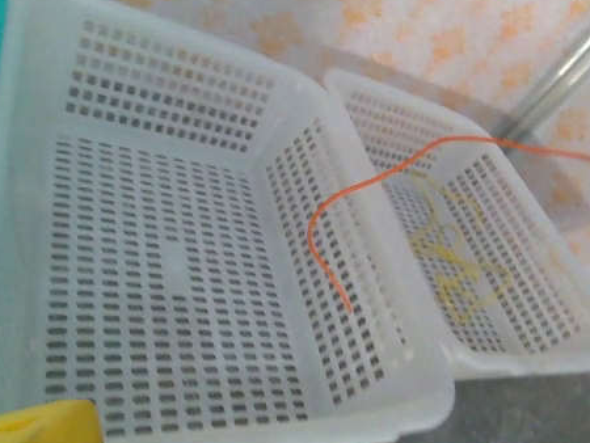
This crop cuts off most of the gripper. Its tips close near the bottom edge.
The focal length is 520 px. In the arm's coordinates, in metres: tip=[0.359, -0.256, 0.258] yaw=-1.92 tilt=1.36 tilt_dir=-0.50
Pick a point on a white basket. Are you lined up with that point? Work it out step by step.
White basket: at (144, 281)
Spot straight below the gripper: below the picture
Offset right in the picture ≈ -0.027 m
Offset up in the picture ≈ 0.208 m
Picture right, in the arm's axes = (cos(yaw), sin(yaw)) = (cos(-1.92), sin(-1.92)) = (-0.342, -0.940)
Picture up, in the arm's axes = (-sin(yaw), cos(yaw)) = (0.940, -0.342)
Move = offset right * picture right + offset up * picture up = -0.027 * (-0.342, -0.940) + 0.208 * (0.940, -0.342) = (0.205, -0.046) m
Goal = tip + move = (0.359, -0.256) + (0.205, -0.046) = (0.564, -0.302) m
Length of the move = sqrt(0.205^2 + (-0.046)^2) = 0.210 m
Lined up (within 0.02 m)? 0.210 >= 0.02, so no
